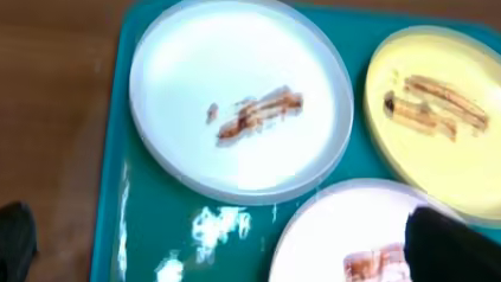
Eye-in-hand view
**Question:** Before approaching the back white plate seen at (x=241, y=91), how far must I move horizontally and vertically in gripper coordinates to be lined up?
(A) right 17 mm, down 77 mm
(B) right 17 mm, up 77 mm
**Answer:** A

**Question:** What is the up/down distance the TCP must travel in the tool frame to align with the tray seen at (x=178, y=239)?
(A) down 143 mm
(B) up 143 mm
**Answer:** A

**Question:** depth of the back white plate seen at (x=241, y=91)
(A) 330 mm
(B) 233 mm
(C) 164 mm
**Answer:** A

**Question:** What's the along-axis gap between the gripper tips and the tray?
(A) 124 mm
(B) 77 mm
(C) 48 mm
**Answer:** A

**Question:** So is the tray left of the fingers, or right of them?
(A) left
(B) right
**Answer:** A

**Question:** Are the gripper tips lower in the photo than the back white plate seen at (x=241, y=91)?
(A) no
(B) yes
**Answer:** B

